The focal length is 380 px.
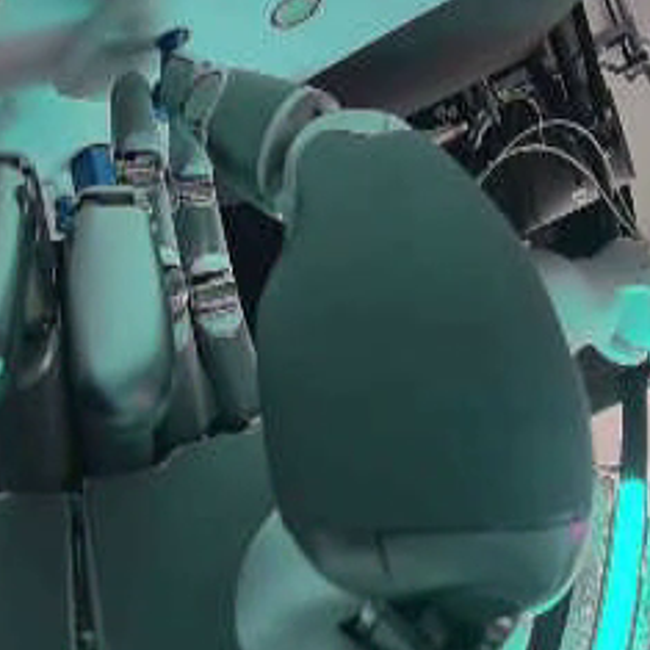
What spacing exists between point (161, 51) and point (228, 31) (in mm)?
28

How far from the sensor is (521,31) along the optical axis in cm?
34.4

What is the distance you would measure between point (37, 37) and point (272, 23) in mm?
92

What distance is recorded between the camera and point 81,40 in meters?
0.08

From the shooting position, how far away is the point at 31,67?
0.08 meters

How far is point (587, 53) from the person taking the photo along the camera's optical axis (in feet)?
1.46

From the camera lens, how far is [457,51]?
1.041 feet

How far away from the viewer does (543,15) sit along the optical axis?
1.015ft

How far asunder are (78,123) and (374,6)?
5.91 inches

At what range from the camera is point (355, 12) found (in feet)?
0.50

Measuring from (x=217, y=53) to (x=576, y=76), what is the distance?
575 millimetres

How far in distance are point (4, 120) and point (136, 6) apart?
0.07 metres

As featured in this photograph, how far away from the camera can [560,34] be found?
0.41m

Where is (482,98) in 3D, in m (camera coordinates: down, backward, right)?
(-0.597, -1.131, 0.570)

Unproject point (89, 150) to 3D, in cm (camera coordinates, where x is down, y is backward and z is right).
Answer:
(-6.3, -14.5, -11.3)

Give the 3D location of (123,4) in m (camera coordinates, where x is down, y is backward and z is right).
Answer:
(-0.072, -0.078, -0.058)

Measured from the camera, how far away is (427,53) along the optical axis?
0.944 feet
